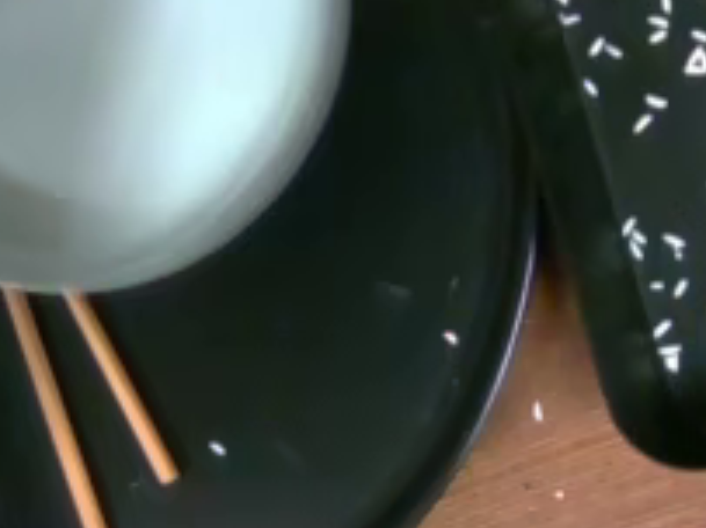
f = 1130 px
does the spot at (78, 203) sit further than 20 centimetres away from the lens Yes
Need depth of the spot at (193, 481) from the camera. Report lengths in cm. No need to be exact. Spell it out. Forty-four centimetres
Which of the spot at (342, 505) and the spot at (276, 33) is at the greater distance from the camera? The spot at (342, 505)
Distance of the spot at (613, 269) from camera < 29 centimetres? No
